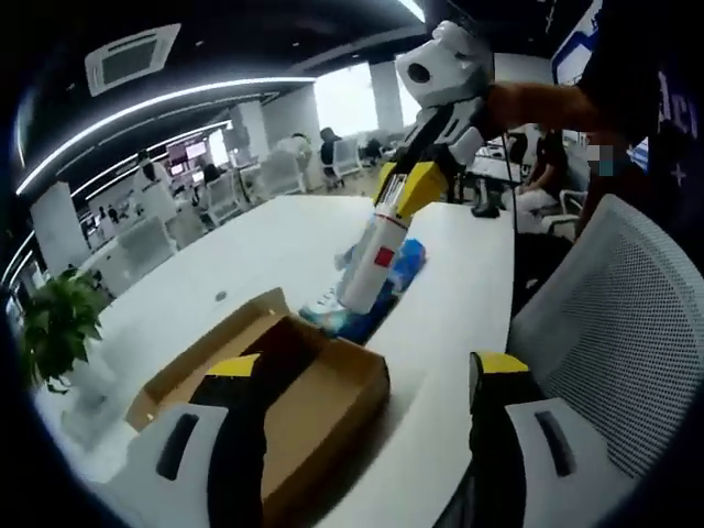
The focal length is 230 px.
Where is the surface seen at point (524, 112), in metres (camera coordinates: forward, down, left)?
(0.181, -0.164, -0.186)

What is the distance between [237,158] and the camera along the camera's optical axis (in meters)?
3.352

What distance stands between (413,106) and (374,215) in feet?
17.205

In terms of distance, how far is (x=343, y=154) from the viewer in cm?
407.8

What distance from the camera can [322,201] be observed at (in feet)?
3.296

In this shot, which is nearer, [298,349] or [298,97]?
[298,349]

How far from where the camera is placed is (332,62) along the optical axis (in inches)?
159.32

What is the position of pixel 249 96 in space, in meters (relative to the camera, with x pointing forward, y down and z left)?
(4.455, -4.115, 2.915)

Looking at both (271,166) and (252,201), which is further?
(252,201)

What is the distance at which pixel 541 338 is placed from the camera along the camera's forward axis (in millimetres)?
228

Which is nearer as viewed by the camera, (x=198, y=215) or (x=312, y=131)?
(x=198, y=215)

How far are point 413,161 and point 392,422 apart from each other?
0.977 ft

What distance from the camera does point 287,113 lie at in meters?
5.316

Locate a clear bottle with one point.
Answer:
(372, 259)

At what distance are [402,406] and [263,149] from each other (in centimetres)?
653.3

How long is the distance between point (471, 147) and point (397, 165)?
70mm

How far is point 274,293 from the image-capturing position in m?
0.328

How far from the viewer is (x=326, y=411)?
0.254m
